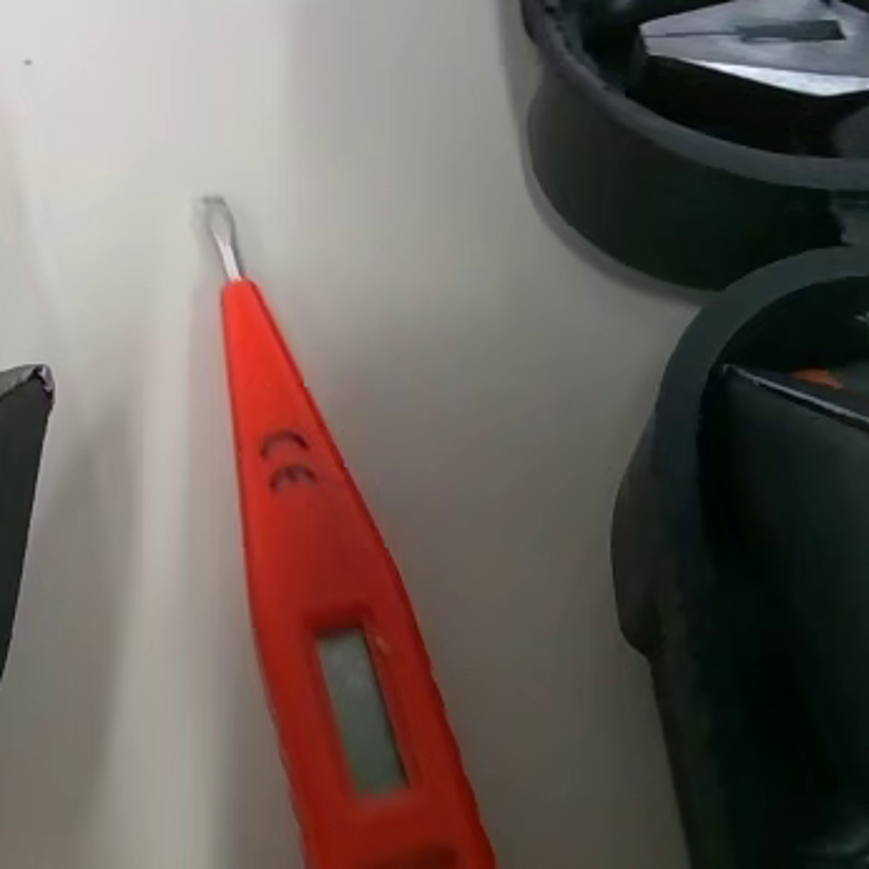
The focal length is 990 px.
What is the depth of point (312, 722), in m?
0.100
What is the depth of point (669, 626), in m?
0.091
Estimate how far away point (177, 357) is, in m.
0.137
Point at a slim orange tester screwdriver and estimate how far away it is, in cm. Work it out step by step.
Pixel: (320, 611)
Endpoints: (246, 596), (387, 550)
Size in the image = √((387 - 246)² + (596 - 550)²) = 148 px
True size ≈ 1.6 cm
Depth = focal length × true size / size in the image = 990 × 1.6 / 148 = 10.7 cm
